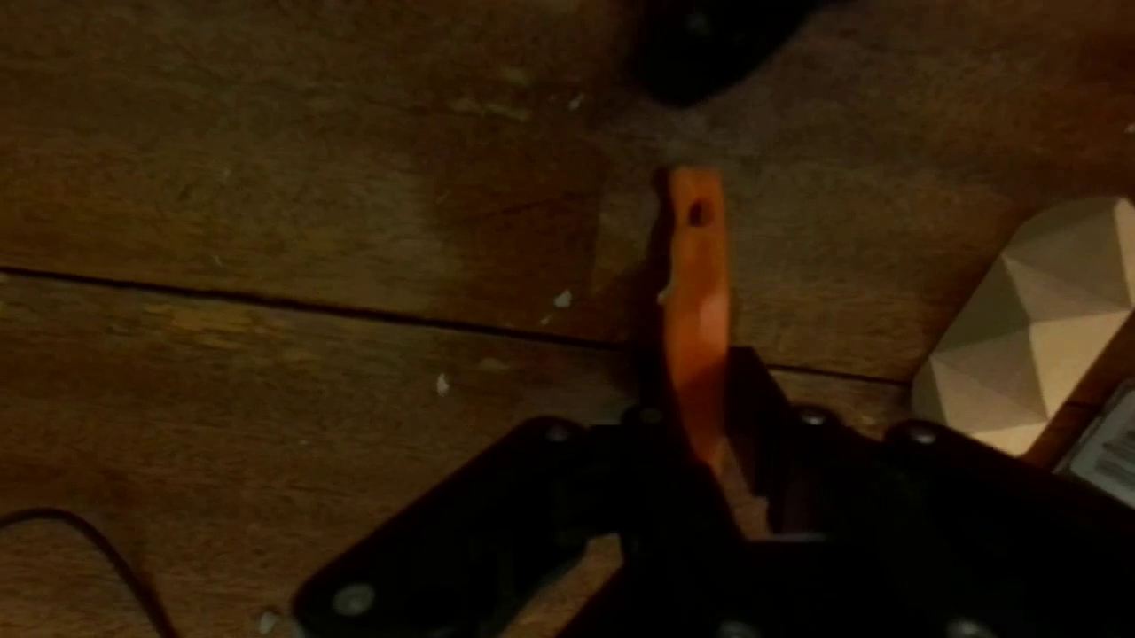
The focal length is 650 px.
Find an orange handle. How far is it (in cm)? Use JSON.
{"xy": [695, 304], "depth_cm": 15.3}
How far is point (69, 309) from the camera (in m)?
0.160
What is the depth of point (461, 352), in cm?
17.4
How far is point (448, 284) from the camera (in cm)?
16.8
